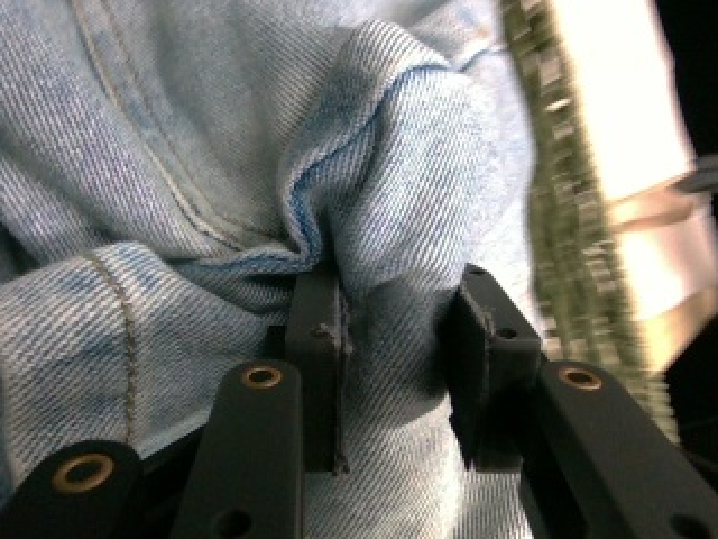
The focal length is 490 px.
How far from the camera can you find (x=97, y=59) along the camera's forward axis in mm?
100

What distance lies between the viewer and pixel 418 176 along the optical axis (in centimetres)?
9.0

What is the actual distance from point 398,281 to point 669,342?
0.484 m

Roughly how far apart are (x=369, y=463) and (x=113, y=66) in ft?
0.333

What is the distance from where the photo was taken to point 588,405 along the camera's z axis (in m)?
0.064

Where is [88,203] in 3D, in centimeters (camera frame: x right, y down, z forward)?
(-5.2, -1.3, 9.2)

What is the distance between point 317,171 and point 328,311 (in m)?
0.028

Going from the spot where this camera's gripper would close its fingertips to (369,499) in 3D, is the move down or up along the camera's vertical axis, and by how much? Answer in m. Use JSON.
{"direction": "down", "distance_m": 0.037}

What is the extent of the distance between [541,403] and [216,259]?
6.8 cm

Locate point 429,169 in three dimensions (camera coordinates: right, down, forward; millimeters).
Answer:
(13, -19, 91)

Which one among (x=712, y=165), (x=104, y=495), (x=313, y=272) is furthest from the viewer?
(x=712, y=165)

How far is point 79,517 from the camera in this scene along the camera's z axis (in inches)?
1.91

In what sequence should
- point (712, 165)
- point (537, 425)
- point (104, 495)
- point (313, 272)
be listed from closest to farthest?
point (104, 495)
point (537, 425)
point (313, 272)
point (712, 165)

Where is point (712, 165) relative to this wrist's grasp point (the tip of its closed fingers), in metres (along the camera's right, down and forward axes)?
(0.254, -0.084, 0.251)

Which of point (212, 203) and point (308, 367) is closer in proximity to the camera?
point (308, 367)

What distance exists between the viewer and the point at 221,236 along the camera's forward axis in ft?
0.346

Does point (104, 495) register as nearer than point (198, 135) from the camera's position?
Yes

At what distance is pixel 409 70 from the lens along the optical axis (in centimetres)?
8.9

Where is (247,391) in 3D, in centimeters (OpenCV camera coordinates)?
(-1.5, 1.7, 6.5)

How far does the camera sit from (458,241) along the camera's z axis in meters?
0.092

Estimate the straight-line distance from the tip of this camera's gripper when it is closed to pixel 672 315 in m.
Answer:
0.477

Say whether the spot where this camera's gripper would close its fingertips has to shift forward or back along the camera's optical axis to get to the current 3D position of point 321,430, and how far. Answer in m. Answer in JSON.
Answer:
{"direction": "back", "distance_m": 0.033}

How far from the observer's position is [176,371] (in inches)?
3.54

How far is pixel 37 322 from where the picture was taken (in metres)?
0.077

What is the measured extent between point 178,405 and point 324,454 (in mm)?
31

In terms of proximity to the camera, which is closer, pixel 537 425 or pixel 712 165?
pixel 537 425

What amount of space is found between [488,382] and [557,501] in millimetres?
18
